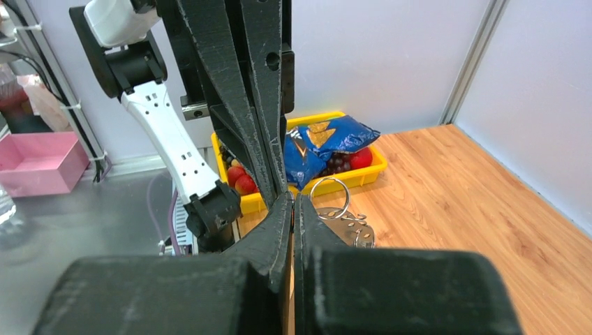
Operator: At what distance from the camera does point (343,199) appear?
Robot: Roughly 0.685 meters
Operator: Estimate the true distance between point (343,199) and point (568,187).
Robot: Roughly 0.507 meters
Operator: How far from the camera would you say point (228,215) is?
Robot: Roughly 0.491 meters
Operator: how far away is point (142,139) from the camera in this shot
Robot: Roughly 0.734 meters
